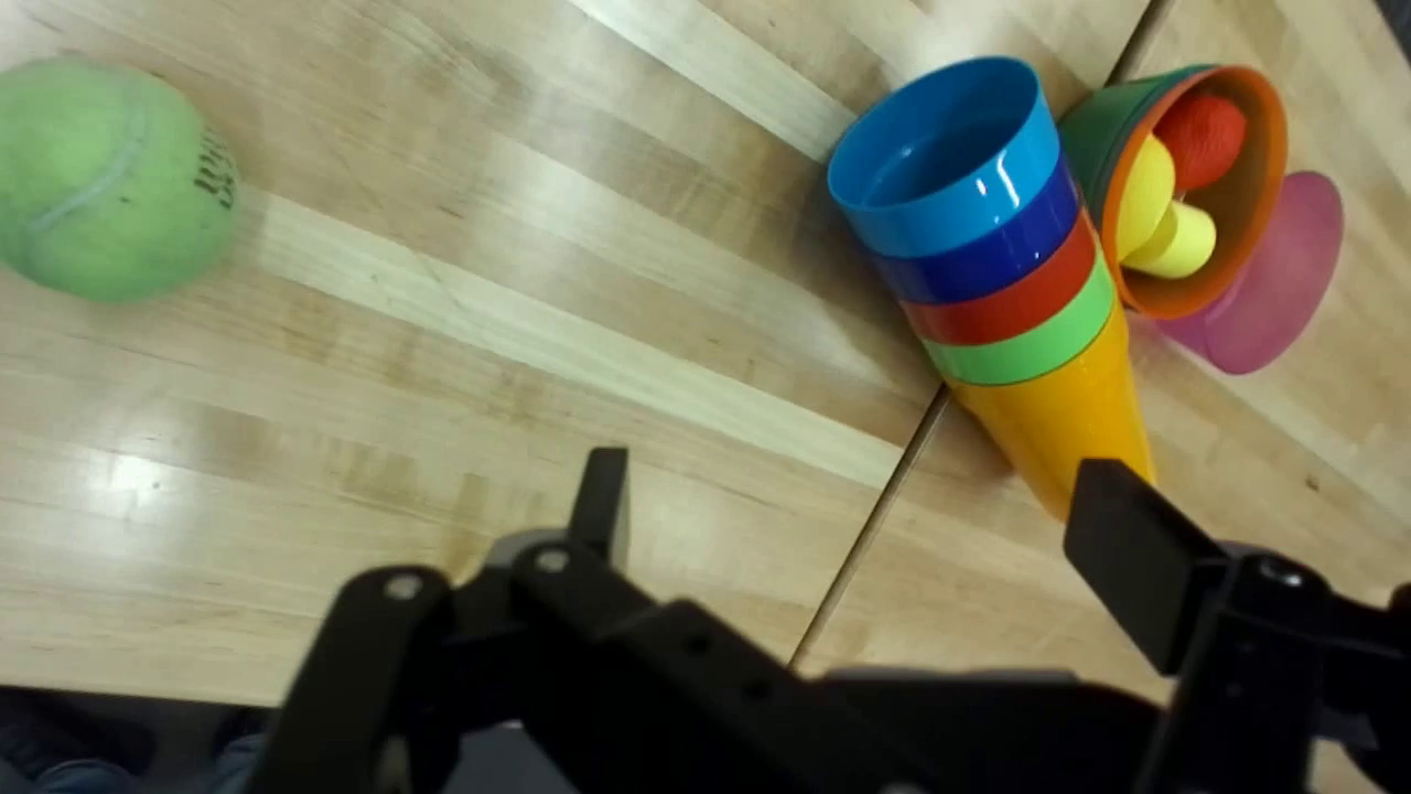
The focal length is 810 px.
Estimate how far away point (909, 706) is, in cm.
8.9
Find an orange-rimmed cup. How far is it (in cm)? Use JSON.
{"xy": [1268, 145], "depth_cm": 39.9}
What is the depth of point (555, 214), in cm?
31.6
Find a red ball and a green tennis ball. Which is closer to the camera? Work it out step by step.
Red ball: pixel (1202, 141), depth ≈ 39.0 cm
Green tennis ball: pixel (111, 182), depth ≈ 20.3 cm
Depths: 20.3 < 39.0
Closer: green tennis ball
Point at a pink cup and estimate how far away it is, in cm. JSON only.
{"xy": [1268, 277], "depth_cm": 49.5}
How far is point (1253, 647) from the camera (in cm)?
9.2
